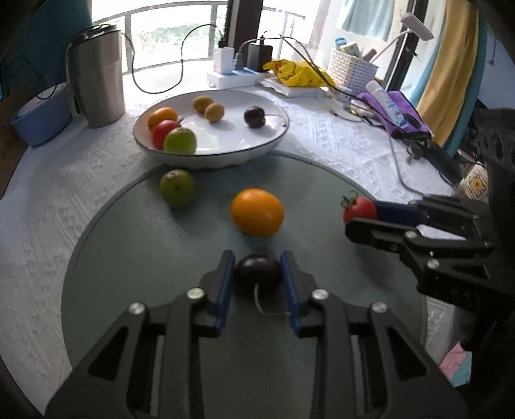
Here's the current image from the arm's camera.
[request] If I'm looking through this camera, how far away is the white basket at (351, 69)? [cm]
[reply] 32.8 centimeters
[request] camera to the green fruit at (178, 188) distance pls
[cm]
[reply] 13.5 centimeters
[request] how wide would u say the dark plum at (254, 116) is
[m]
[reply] 0.025 meters
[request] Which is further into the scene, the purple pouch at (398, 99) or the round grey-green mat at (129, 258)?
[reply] the purple pouch
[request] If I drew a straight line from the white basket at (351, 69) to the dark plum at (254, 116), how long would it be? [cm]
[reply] 32.4 centimeters
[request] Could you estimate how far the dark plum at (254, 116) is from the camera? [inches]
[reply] 8.4 inches
